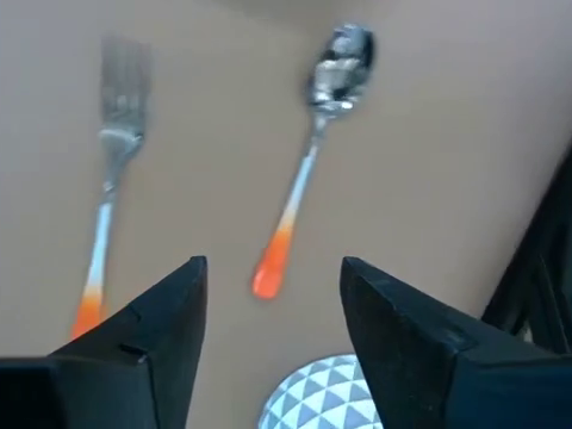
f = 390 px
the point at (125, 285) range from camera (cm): 25.0
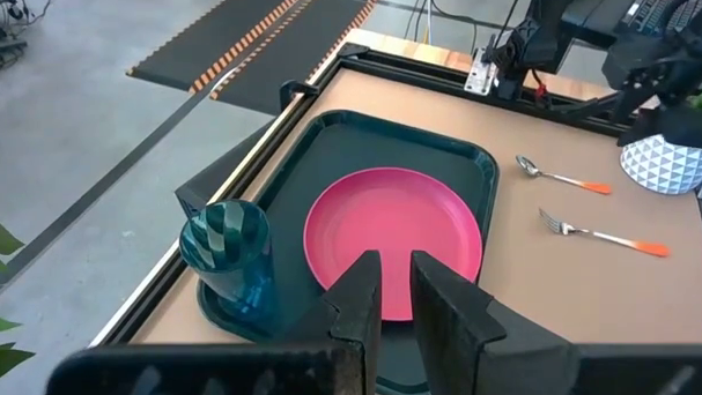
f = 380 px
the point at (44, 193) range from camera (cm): 183.6
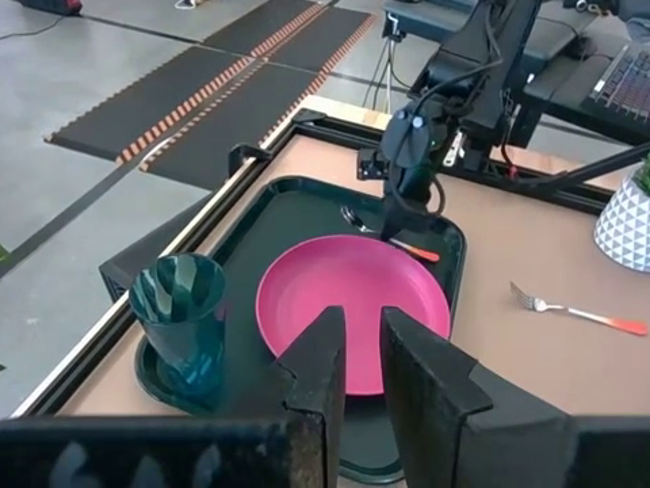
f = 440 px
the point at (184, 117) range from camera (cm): 268.6
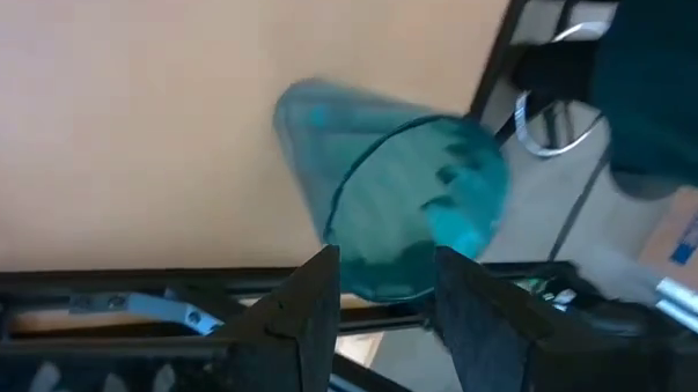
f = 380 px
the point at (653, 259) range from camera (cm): 221.9
